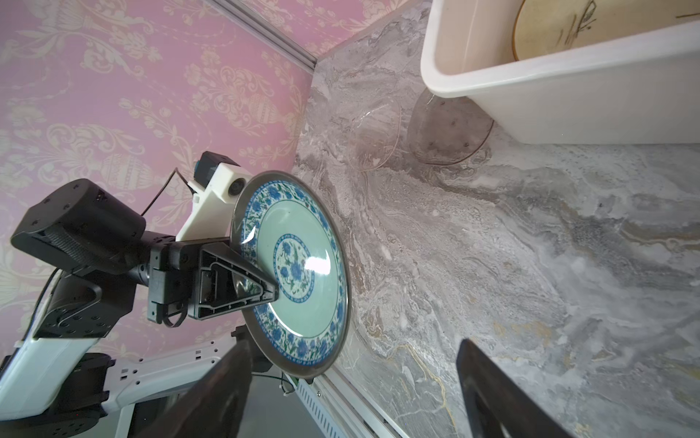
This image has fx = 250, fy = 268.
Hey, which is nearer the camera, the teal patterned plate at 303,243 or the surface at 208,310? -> The teal patterned plate at 303,243 sits closer.
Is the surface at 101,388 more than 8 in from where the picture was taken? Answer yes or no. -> Yes
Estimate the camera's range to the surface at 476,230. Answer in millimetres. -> 341 mm.
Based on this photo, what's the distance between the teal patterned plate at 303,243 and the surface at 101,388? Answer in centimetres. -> I get 47.7 cm.
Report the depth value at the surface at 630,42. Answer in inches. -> Approximately 4.9 in.
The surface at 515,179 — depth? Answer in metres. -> 0.316 m or so.
